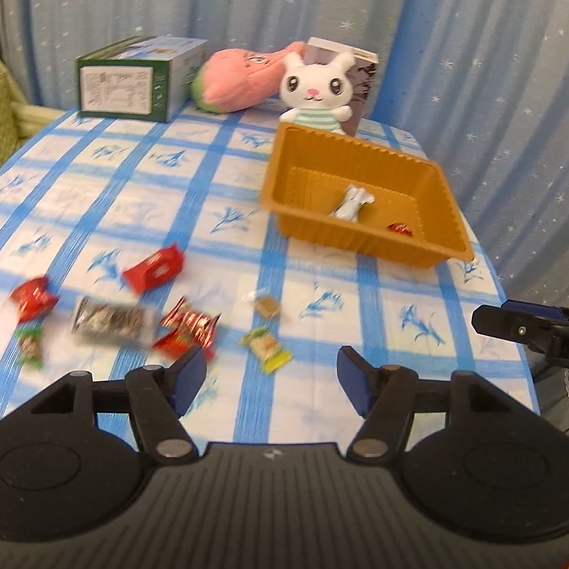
Considering only horizontal position, should the red packet at pixel <153, 269> be moved right or left to be centred in the frame?
Answer:
right
To get to the orange tray at pixel <444, 212> in this view, which way must the silver packet at pixel <350, 205> slide, left or right?
Answer:
right
From the viewpoint of the camera, is the blue checked cloth at pixel <173, 198> to the right or left of the orange tray at pixel <444, 212>?
Answer:
left
Assuming the white rabbit toy stays put, should the silver packet at pixel <350, 205> be carried down or up in the picture to reach it?
Answer:
up
which way does the red packet at pixel <153, 269> need to move to get to the yellow-green candy at pixel <265, 348>? left or right?
Answer:
right
In this wrist-camera image, is the striped red wrapper closer to the camera than the silver packet at pixel <350, 205> or farther from it?
Answer:
closer
